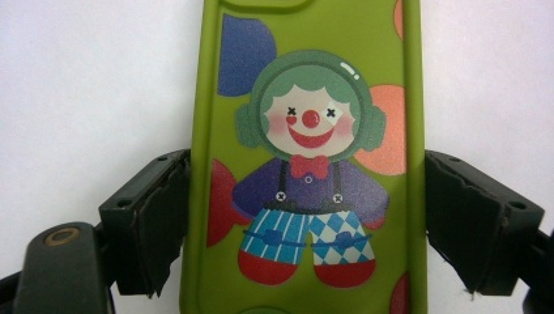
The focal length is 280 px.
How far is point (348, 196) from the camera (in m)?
0.084
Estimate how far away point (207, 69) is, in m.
0.088
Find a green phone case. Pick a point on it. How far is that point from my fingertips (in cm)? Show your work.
Where the fingertips would meet: at (301, 176), depth: about 11.4 cm
Green phone case: at (307, 162), depth: about 8.5 cm
Ahead = object depth - fingertip depth = 8.5 - 11.4 = -2.9 cm
Right of the fingertips: about 0.0 cm
Down from the fingertips: about -0.6 cm
Total distance = sqrt(ahead^2 + right^2 + down^2) = sqrt((-2.9)^2 + 0.0^2 + (-0.6)^2) = 3.0 cm
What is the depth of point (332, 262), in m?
0.082
